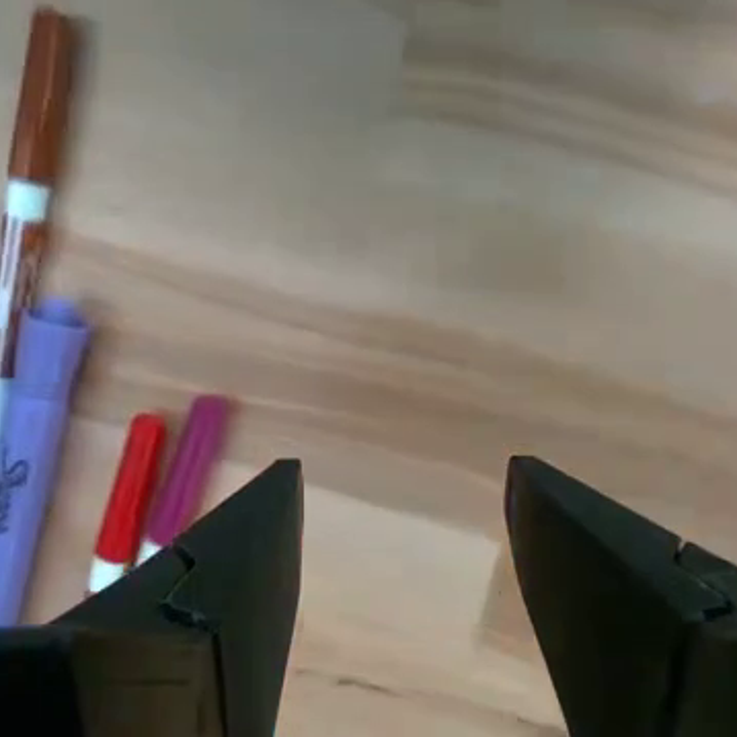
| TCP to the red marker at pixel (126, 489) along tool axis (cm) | 7 |
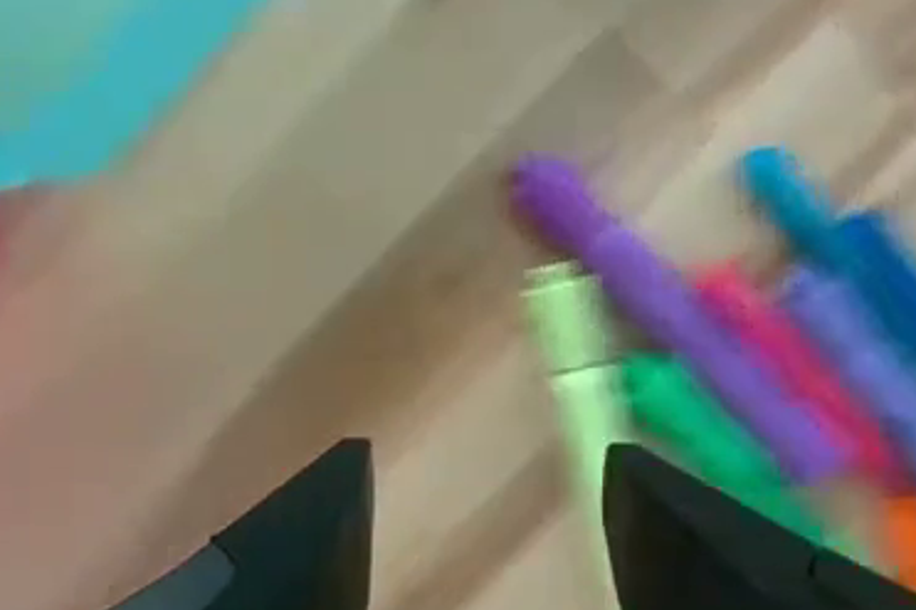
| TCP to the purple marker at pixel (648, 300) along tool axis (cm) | 11 |
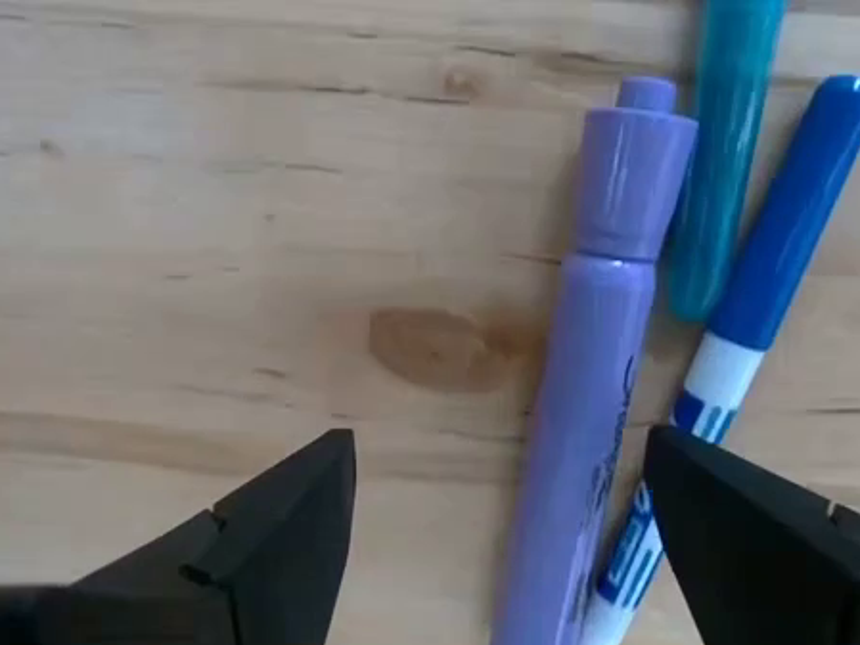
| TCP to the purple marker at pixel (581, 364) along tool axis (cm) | 1 |
